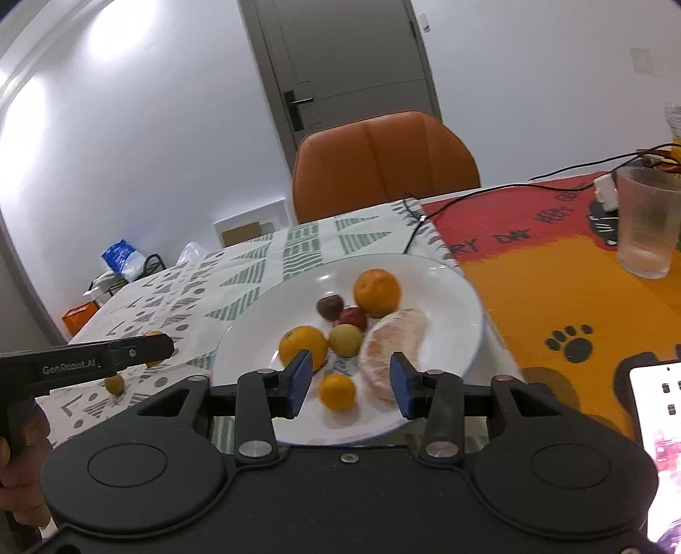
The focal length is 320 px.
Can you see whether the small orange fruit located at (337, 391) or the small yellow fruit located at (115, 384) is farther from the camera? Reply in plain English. That would be the small yellow fruit.
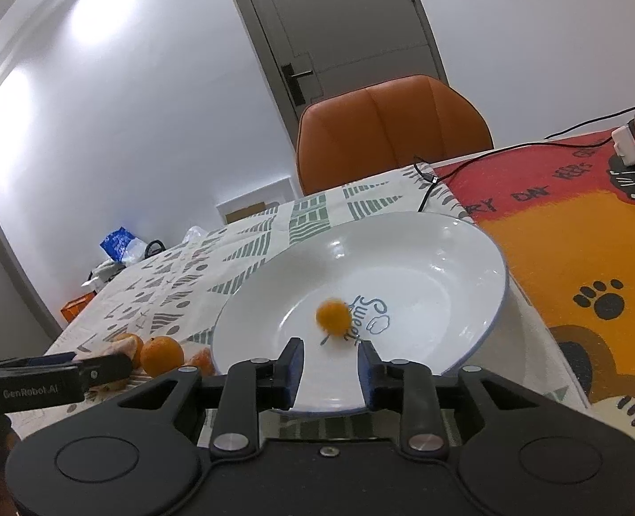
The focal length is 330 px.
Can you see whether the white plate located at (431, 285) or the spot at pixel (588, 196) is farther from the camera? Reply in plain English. That would be the spot at pixel (588, 196).
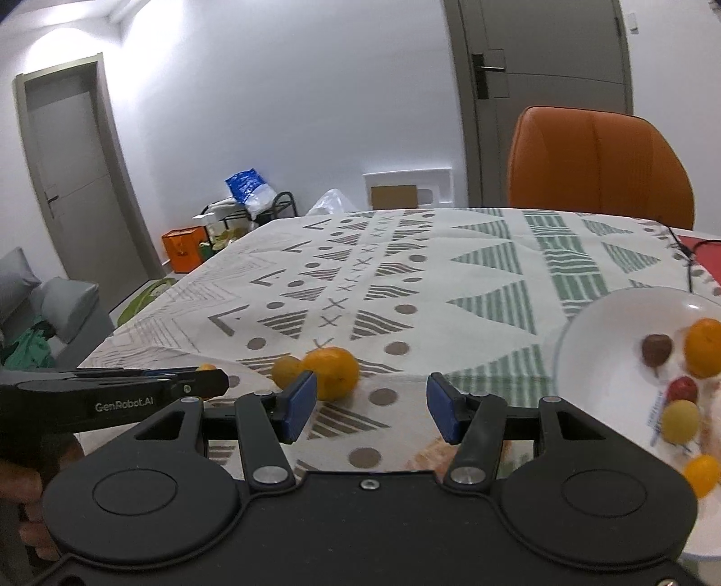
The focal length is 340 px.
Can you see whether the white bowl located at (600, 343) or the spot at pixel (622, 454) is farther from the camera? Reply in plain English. That would be the white bowl located at (600, 343).
